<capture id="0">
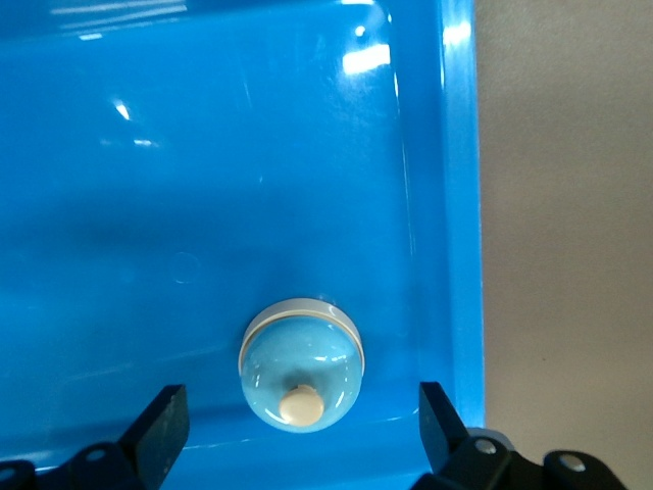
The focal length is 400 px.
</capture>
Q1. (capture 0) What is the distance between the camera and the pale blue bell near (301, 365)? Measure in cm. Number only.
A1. 17.4

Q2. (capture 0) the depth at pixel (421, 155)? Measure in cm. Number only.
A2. 17.2

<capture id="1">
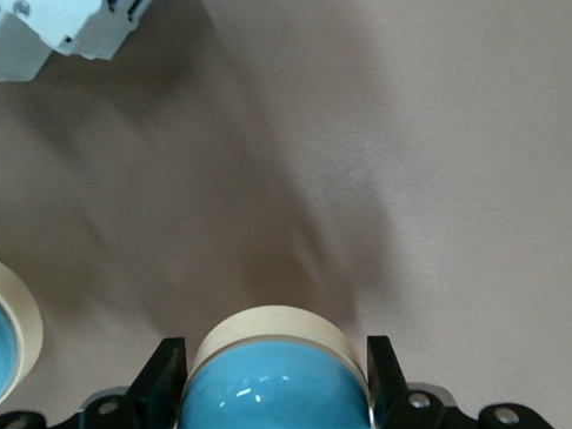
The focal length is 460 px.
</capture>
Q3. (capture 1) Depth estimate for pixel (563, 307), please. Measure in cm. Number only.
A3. 18.0

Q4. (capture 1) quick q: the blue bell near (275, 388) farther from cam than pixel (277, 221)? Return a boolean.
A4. False

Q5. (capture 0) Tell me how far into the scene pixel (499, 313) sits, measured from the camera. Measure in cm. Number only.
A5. 21.2

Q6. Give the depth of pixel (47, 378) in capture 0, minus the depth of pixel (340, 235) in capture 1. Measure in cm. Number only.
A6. 3.9

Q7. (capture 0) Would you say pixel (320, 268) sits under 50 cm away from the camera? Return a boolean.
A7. True

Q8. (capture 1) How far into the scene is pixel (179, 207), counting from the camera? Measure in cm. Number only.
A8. 16.5

